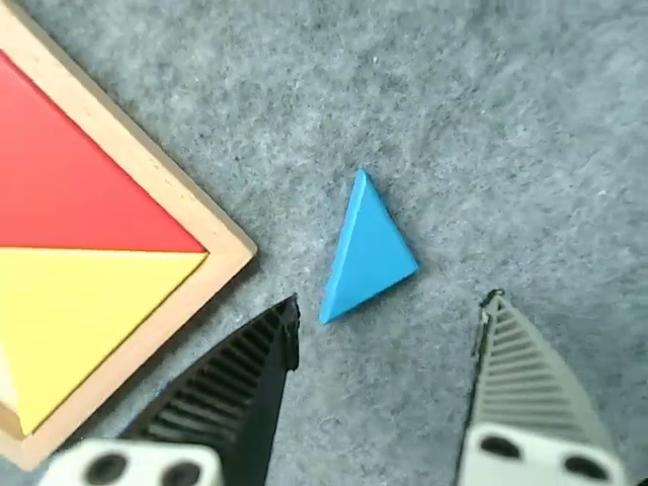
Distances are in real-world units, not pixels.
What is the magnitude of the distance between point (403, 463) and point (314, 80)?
133mm

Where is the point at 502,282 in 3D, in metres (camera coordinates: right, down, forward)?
(0.056, 0.012, 0.143)

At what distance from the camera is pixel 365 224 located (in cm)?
13.1

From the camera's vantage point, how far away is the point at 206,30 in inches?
5.02

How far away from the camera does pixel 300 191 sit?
139 mm

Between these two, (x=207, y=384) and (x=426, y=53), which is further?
(x=426, y=53)

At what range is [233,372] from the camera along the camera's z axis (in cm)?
9.7

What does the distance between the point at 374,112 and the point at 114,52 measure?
7.6 cm

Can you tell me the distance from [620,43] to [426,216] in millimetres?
68

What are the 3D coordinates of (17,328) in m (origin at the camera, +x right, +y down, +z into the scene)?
(-0.099, 0.027, 0.148)

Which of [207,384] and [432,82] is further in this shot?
[432,82]

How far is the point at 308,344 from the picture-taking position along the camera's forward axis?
0.15 metres

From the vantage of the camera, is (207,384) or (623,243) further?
(623,243)

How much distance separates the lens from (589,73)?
12.5 cm

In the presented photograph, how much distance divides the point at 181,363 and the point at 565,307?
128 mm

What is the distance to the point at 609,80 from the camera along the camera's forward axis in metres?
0.12

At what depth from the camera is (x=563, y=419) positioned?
79 millimetres

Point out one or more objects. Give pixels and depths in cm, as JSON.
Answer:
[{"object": "small blue triangle", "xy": [366, 254], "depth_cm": 13.2}, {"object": "large yellow triangle", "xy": [81, 313], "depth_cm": 14.5}, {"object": "square wooden tray", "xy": [132, 153], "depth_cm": 13.1}, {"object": "large red triangle", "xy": [70, 172], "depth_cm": 13.2}]
